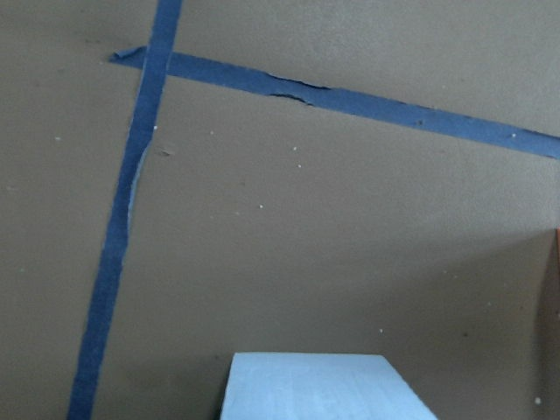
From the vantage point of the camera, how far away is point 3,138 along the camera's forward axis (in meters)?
0.163

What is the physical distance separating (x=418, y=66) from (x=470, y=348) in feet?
0.404

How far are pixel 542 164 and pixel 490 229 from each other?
37 millimetres

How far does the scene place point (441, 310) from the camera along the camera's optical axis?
17.2 cm

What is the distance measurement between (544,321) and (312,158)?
0.403 ft

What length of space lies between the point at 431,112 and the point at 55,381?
19.1 centimetres

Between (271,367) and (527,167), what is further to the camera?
(527,167)

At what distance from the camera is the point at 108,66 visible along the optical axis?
16.6cm

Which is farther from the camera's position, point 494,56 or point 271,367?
point 494,56

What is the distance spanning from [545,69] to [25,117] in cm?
22.2

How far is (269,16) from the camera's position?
0.171 meters

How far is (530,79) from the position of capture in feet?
0.580

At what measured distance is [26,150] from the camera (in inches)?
6.44

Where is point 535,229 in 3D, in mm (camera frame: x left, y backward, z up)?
(-110, -175, -9)

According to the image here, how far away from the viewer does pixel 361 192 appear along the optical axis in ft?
0.562

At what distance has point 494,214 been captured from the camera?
174 mm

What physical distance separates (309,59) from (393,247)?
0.087 meters

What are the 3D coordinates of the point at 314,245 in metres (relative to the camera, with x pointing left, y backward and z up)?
(-0.014, -0.170, -0.015)

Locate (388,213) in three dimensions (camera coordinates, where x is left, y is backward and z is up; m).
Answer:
(-0.046, -0.172, -0.002)

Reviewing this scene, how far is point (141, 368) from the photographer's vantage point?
0.539 ft
